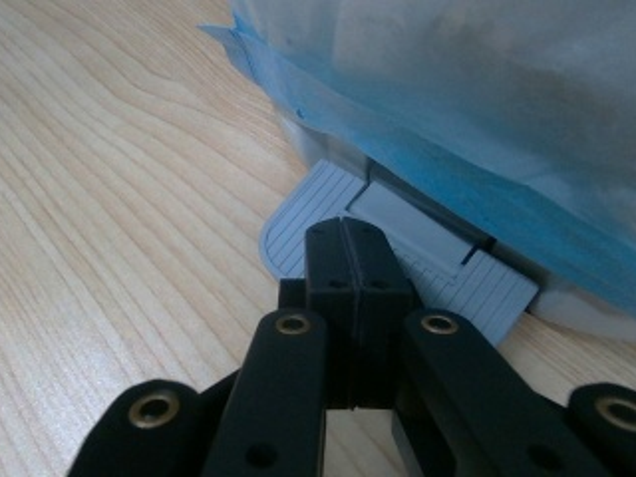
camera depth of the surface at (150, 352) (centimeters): 11.9
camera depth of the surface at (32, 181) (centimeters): 15.6
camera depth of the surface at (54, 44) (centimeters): 20.0
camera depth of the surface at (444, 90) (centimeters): 7.0
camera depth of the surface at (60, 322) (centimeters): 12.5
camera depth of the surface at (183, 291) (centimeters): 12.8
